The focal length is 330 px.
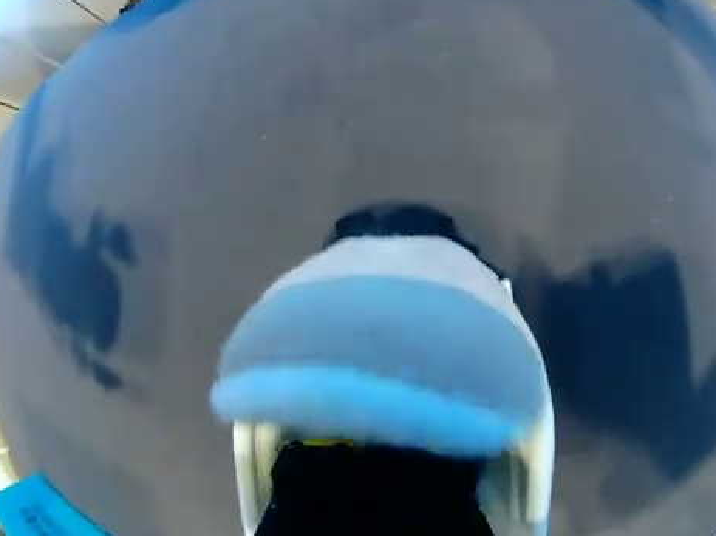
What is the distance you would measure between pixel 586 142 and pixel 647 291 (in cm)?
8.5

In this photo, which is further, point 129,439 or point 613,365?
point 129,439

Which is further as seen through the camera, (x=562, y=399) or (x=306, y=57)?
(x=306, y=57)

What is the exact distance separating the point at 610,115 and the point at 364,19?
15.7cm

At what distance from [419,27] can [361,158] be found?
0.316 feet

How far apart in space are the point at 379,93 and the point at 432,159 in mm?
48

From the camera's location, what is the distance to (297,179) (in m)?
0.162

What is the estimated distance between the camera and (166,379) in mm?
176

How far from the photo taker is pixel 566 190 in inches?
5.29

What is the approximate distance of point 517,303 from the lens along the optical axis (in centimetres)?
13.8

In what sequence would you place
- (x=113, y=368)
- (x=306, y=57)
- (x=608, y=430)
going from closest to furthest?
1. (x=608, y=430)
2. (x=306, y=57)
3. (x=113, y=368)

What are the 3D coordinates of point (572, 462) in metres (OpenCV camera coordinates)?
(0.116, 0.105, 0.125)

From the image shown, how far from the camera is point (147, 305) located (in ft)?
0.594

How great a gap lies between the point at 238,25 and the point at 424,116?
0.535 ft

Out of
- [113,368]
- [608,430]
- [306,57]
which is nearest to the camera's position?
[608,430]

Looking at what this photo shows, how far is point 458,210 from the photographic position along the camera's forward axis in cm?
14.5

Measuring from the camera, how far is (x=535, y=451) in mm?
66

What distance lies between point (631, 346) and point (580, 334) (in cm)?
3.6

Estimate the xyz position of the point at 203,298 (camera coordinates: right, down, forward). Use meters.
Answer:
(-0.088, 0.017, 0.171)

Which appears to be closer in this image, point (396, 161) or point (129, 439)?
point (396, 161)

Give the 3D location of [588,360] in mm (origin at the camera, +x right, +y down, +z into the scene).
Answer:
(114, 45, 128)

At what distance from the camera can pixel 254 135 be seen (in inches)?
6.67

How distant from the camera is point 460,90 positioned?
147mm
